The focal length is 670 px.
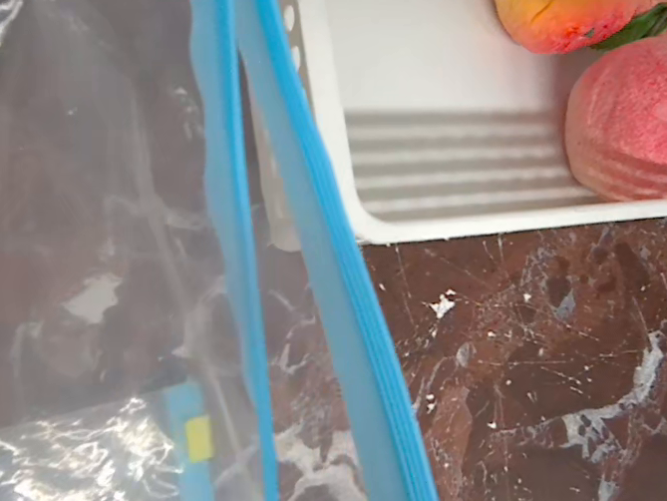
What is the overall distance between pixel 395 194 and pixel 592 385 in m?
0.140

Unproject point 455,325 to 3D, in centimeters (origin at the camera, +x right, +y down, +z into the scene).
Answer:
(5.5, 3.1, 32.1)

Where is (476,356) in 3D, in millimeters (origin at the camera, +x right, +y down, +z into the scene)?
(65, 44, 324)

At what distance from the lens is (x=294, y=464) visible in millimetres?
272

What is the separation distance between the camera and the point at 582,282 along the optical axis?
36.5 cm

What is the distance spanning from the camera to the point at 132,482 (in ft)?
0.783

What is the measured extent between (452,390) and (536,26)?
0.170 m

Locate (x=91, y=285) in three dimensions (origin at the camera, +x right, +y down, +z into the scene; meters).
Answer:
(-0.090, 0.011, 0.242)

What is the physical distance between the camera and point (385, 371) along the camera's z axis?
90mm

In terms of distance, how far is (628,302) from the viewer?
38.0 cm

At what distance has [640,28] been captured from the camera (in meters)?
0.374

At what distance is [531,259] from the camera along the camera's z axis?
0.351 meters

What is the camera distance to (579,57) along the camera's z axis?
388mm

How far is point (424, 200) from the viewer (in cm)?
32.1
